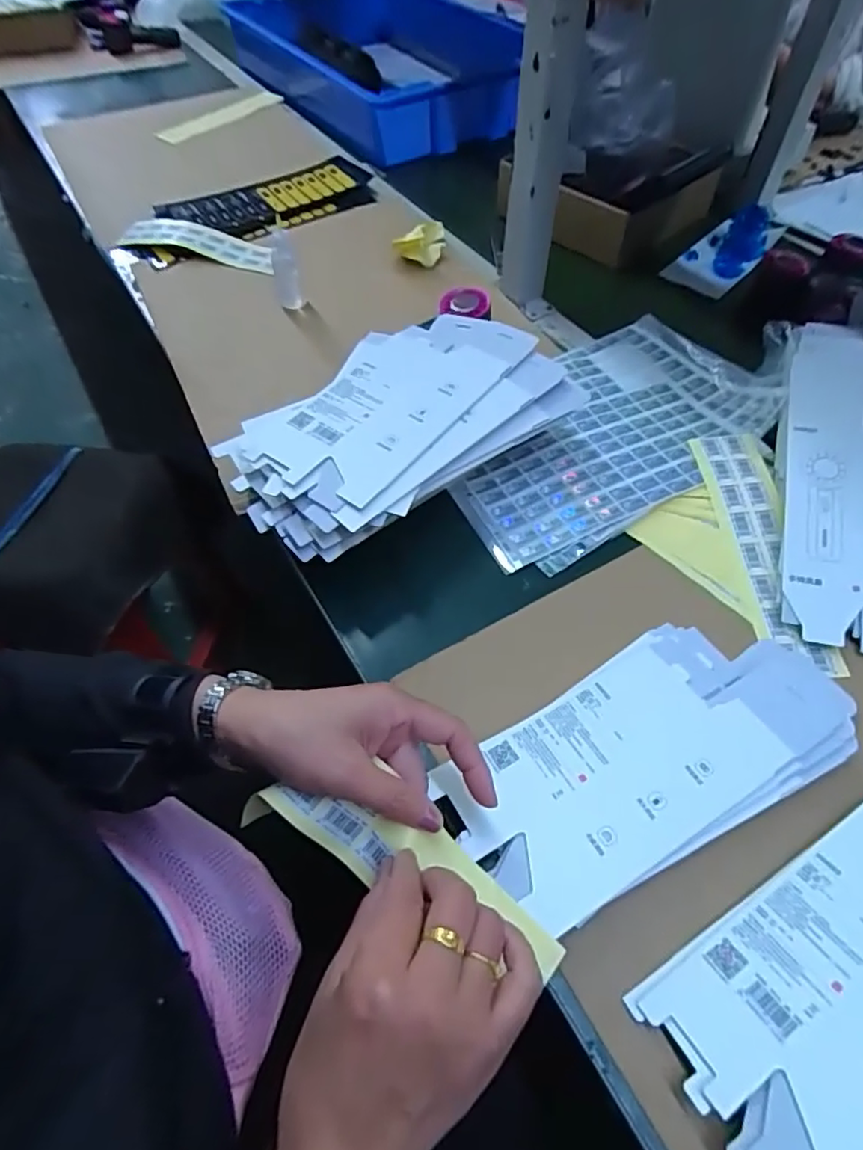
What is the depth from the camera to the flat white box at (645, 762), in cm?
42.0
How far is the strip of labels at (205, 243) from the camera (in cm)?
83.2
